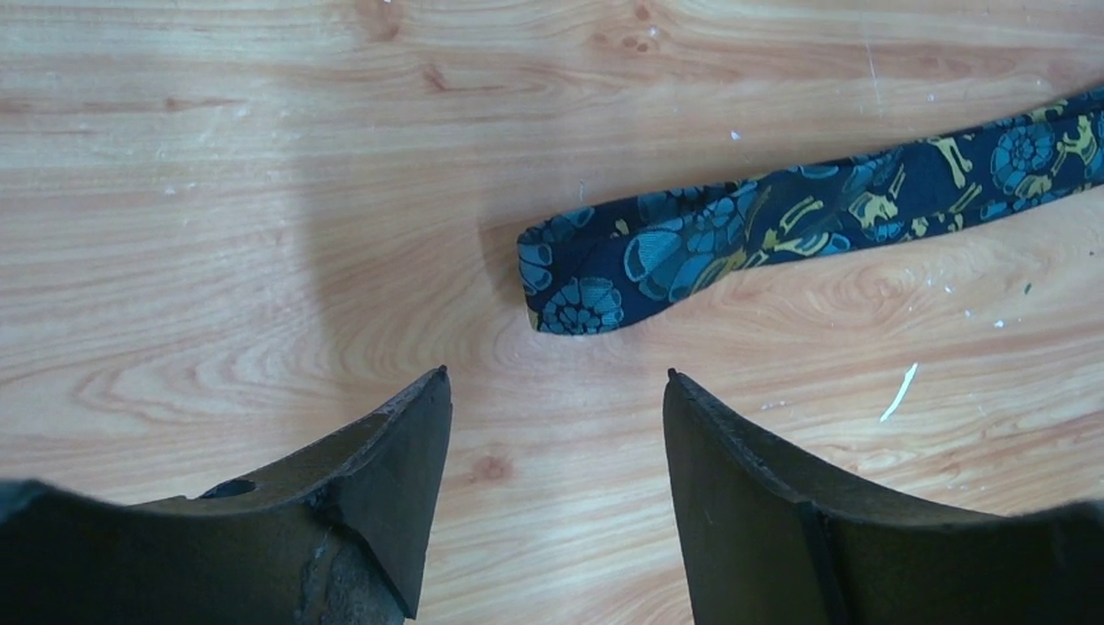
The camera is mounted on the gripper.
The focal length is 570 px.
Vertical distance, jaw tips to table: 63 mm
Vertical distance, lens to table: 198 mm
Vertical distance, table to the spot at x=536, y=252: 29 mm
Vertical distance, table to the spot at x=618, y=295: 42 mm
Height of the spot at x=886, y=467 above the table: 0 mm
